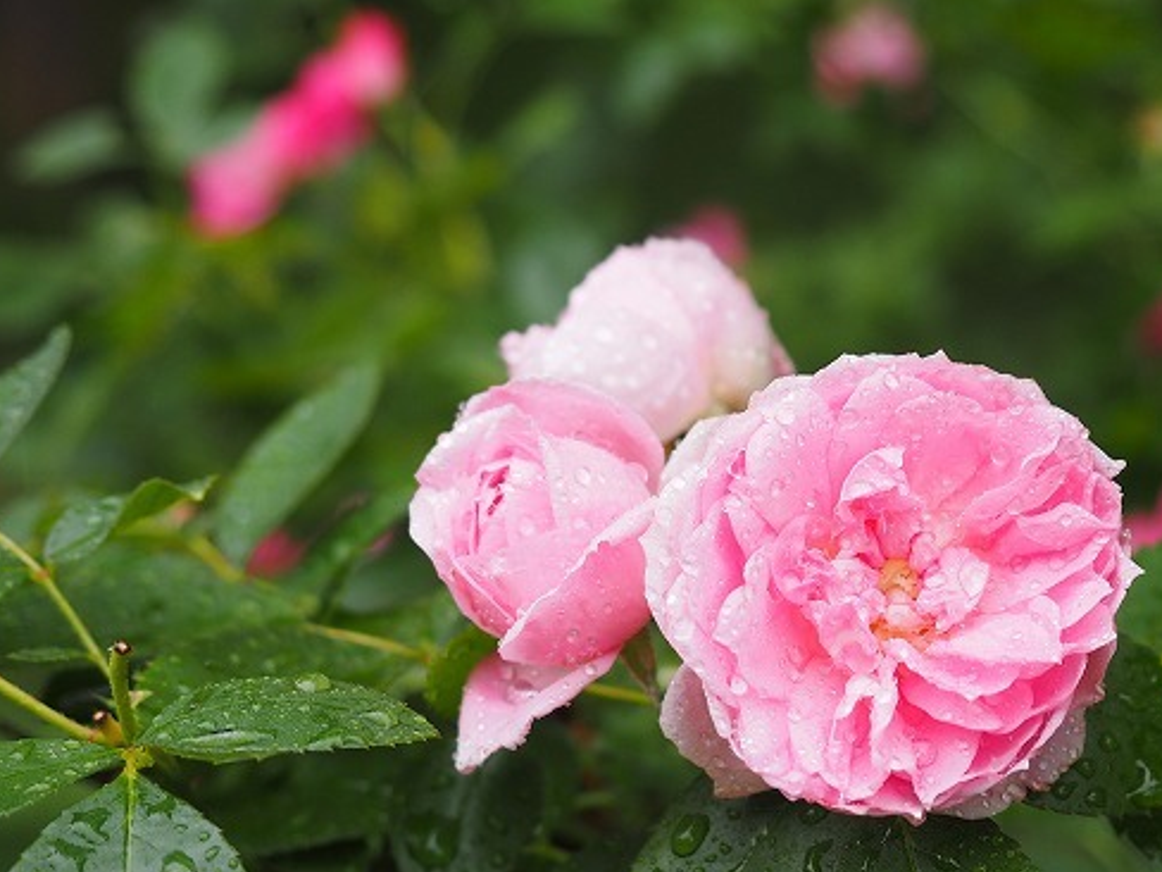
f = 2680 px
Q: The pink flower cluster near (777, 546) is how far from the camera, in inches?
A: Around 14.6 in.
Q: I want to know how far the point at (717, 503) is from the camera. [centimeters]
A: Maybe 36.8 cm.
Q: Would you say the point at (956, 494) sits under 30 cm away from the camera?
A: No.
